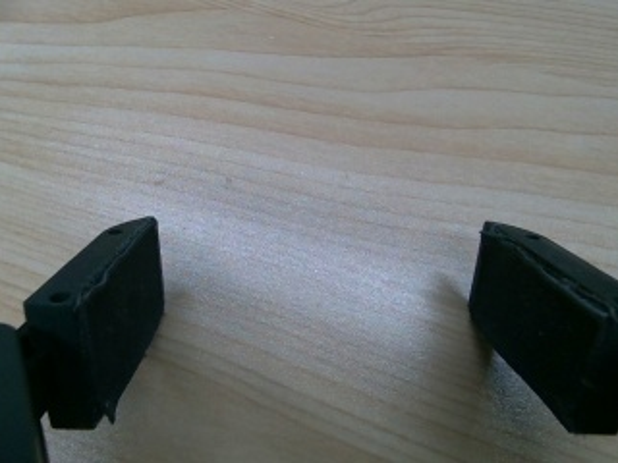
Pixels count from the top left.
The camera sees the spot at [128, 402] at a depth of nine centimetres.
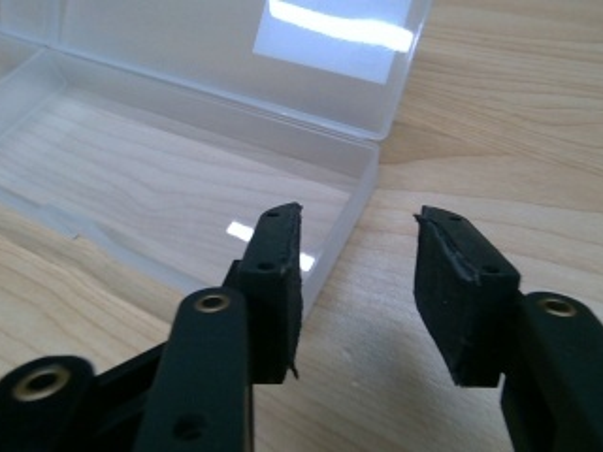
The camera sees the spot at [407, 300] at a depth of thirteen centimetres.
